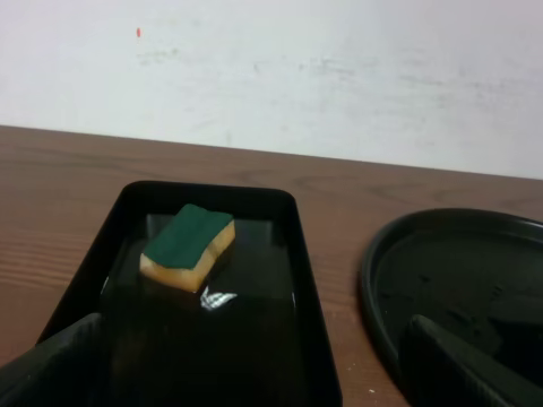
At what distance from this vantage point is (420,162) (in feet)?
2.038

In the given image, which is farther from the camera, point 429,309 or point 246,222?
point 246,222

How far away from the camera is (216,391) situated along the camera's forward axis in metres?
0.250

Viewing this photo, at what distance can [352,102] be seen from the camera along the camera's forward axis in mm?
569

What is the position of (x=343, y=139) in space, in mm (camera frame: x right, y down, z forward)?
(116, -104, 602)

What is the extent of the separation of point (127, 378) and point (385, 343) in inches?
7.64

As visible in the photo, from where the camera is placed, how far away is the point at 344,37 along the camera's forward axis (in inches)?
20.53

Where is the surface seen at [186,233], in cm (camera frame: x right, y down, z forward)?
(-8.3, 2.9, 35.2)

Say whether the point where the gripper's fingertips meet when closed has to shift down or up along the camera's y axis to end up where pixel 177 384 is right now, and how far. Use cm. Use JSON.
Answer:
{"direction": "down", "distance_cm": 9.2}

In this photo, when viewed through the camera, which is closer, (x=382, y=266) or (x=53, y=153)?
(x=382, y=266)

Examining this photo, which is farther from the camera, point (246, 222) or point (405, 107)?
point (405, 107)

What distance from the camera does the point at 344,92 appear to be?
1.839 ft

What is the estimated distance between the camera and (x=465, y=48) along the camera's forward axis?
52.7 cm

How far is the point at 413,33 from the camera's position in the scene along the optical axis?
517 millimetres

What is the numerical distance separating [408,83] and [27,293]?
21.52 inches

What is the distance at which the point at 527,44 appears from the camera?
0.525m

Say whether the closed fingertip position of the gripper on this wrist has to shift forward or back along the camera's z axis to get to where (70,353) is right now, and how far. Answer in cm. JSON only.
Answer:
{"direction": "back", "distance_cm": 2.1}

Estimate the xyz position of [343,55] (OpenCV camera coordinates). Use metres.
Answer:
(0.103, -0.213, 0.534)

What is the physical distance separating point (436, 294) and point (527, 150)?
403mm

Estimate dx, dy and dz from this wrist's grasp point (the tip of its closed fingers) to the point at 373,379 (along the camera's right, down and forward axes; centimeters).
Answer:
(8.1, 9.6, 17.8)

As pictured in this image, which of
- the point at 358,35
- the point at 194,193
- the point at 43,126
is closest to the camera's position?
the point at 194,193

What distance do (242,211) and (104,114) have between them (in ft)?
1.075

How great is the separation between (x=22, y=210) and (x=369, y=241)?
1.316 feet

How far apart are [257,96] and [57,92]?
0.323 m

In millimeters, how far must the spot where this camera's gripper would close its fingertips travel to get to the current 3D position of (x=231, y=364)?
195

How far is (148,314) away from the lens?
0.982 feet

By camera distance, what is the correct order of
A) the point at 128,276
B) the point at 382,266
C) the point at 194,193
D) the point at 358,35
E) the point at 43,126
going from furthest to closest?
1. the point at 43,126
2. the point at 358,35
3. the point at 194,193
4. the point at 382,266
5. the point at 128,276
